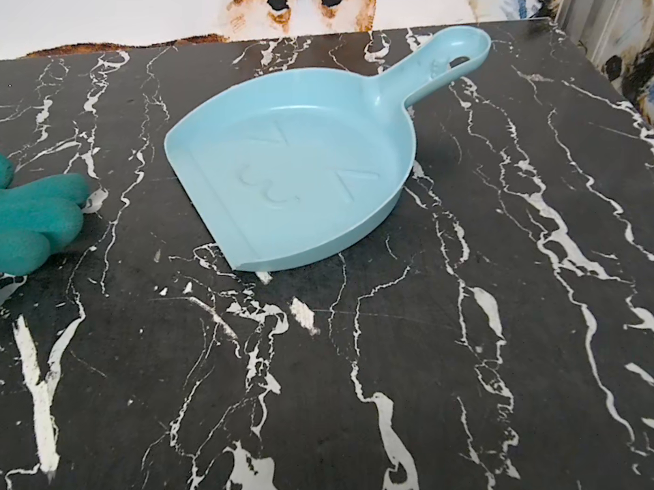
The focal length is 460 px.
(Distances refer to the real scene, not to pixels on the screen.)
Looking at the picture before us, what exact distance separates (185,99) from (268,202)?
131 mm

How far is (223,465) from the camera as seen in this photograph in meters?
0.172

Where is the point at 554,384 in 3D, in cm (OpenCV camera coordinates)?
(9.6, 5.6, 19.2)

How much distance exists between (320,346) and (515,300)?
0.097 m

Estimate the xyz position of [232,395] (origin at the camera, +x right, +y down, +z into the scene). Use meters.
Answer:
(-0.040, 0.060, 0.191)

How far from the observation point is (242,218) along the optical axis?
256 mm

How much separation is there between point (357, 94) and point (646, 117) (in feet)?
0.837

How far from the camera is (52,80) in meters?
0.367

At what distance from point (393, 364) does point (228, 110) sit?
0.196m

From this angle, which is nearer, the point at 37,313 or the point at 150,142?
the point at 37,313

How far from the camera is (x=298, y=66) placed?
0.371m

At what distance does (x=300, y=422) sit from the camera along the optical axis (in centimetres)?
18.3

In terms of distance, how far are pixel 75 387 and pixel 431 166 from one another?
0.221 meters

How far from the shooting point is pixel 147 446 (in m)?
0.177

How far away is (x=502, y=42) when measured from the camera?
389 millimetres

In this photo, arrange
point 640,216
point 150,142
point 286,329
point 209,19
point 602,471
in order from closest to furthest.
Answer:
point 602,471
point 286,329
point 640,216
point 150,142
point 209,19

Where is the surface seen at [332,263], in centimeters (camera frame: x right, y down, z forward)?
(0.2, 1.0, 23.7)

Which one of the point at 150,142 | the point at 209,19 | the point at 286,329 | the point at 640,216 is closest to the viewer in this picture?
the point at 286,329

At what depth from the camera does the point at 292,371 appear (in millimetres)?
197

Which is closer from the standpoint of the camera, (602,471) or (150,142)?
(602,471)

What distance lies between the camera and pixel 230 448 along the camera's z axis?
0.576 ft

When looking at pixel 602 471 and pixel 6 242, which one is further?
pixel 6 242

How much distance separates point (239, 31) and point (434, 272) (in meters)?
0.304
